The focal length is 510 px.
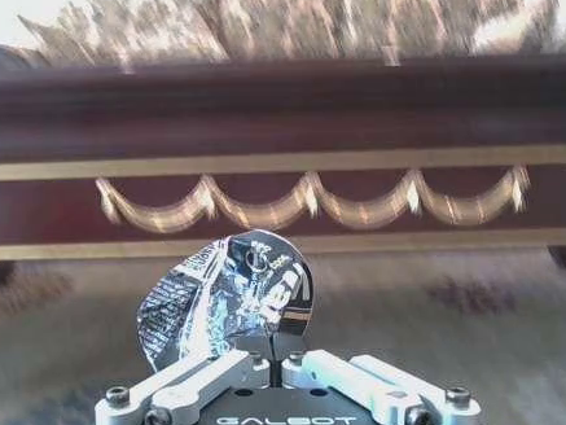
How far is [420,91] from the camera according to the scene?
1.684ft

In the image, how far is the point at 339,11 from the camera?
2220 mm

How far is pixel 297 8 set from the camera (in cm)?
219.1

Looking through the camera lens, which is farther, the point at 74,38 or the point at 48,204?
the point at 74,38

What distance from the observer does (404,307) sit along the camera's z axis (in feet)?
3.753

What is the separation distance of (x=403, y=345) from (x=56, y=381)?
25.13 inches

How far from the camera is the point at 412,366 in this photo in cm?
90.8

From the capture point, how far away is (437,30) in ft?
7.191

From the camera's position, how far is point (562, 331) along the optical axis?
3.381 ft

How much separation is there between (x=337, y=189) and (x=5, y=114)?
1.152 ft

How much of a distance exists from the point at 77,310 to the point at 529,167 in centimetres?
97.9

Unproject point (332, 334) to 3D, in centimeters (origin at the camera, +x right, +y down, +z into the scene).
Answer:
(9.7, 24.6, 102.3)

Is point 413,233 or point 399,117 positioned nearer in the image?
point 399,117

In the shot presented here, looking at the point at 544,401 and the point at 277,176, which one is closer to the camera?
the point at 277,176

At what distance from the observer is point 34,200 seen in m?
0.531

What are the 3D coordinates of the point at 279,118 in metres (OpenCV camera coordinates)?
(-0.005, -0.095, 0.522)

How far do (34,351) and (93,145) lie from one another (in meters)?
0.618

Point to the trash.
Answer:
(231, 296)
